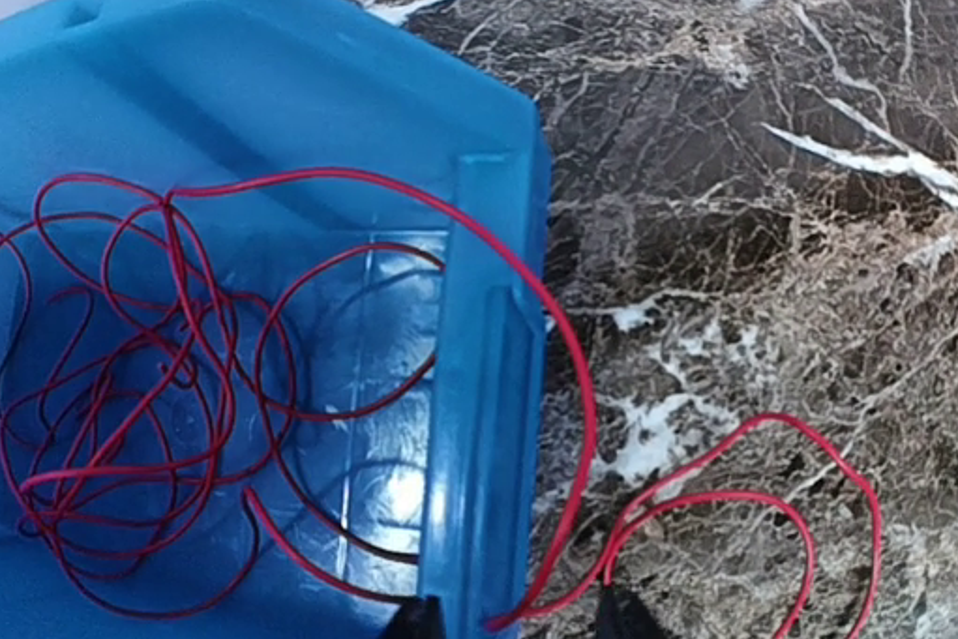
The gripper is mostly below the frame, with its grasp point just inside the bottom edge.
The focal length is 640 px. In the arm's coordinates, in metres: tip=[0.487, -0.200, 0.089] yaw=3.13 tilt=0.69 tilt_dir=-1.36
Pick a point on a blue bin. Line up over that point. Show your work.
Blue bin: pixel (203, 68)
Going straight down, the gripper lands at: (567, 551)
Offset right in the image ≈ -0.048 m
Offset up in the image ≈ 0.089 m
Image right, in the arm's axes = (cos(yaw), sin(yaw)) = (cos(3.13), sin(3.13)) = (-1.000, 0.012)
Image up, in the arm's axes = (-sin(yaw), cos(yaw)) = (-0.012, -1.000)
Move = offset right * image right + offset up * image up = -0.048 * (-1.000, 0.012) + 0.089 * (-0.012, -1.000) = (0.047, -0.090) m
Goal = tip + move = (0.487, -0.200) + (0.047, -0.090) = (0.534, -0.290) m
Length of the move = sqrt(0.047^2 + (-0.090)^2) = 0.102 m
Lined up already (within 0.02 m)? 0.102 >= 0.02, so no
